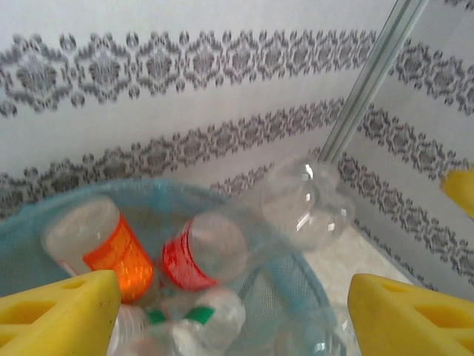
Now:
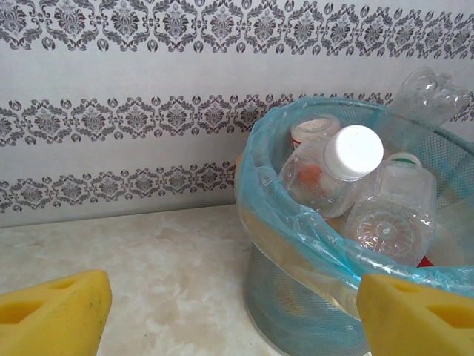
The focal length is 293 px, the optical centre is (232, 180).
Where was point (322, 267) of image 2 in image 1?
out of view
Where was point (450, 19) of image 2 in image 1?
[254, 39]
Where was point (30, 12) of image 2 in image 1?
out of view
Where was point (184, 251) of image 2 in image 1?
out of view
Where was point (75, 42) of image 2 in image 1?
out of view
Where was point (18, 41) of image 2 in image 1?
out of view
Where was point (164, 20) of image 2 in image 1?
out of view
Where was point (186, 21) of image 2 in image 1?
out of view
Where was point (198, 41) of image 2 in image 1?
out of view
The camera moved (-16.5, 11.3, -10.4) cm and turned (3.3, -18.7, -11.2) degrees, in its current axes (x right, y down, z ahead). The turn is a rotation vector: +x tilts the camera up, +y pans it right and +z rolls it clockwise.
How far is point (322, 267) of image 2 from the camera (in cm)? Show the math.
Match in image 1: out of view, so can't triangulate
Depth by eye ≈ 21.1 cm
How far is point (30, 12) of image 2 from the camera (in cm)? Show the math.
Match in image 1: out of view, so can't triangulate
Depth by eye ≈ 31.7 cm
